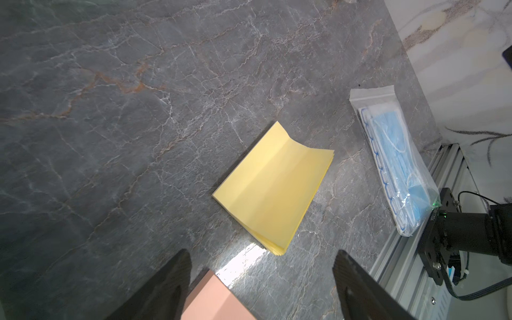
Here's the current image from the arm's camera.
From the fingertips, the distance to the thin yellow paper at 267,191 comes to 0.079 m.
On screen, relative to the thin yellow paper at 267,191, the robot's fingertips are lower.
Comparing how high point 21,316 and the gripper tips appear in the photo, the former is lower.
